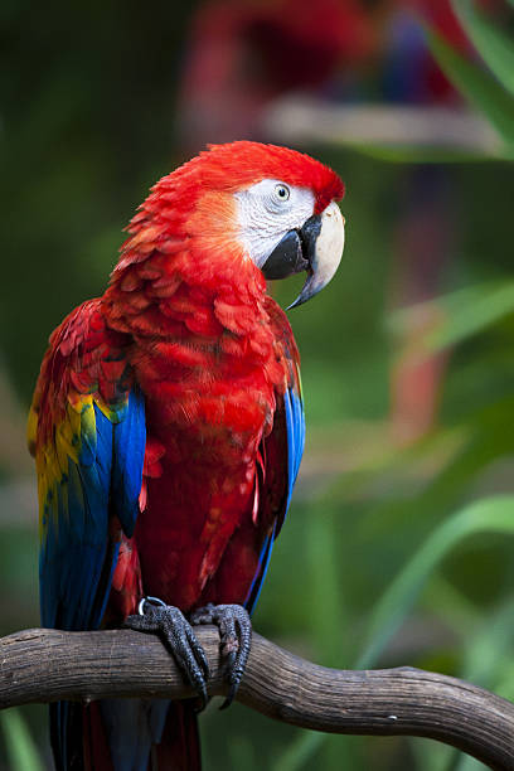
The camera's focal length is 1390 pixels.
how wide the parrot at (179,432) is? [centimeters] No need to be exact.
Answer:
roughly 17 centimetres
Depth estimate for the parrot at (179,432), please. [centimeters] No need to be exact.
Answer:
roughly 87 centimetres
